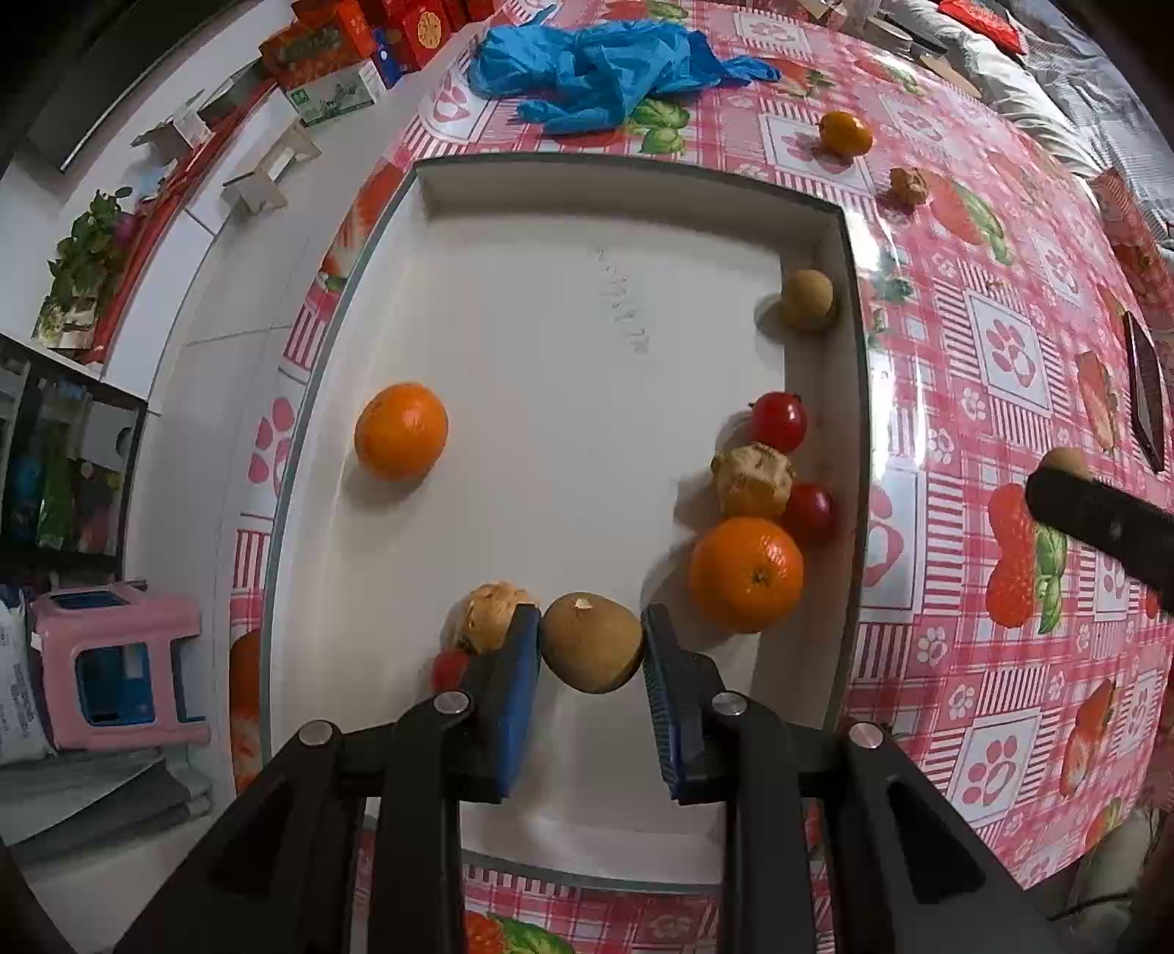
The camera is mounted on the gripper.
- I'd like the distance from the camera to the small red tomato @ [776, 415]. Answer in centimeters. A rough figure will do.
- 15 cm
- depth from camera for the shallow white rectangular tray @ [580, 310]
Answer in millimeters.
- 181 mm
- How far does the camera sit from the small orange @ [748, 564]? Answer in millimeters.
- 133 mm
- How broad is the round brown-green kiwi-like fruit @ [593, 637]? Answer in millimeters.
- 26 mm
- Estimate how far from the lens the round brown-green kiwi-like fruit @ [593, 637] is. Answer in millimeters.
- 104 mm
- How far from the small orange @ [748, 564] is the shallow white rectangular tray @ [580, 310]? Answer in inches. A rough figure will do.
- 5 in
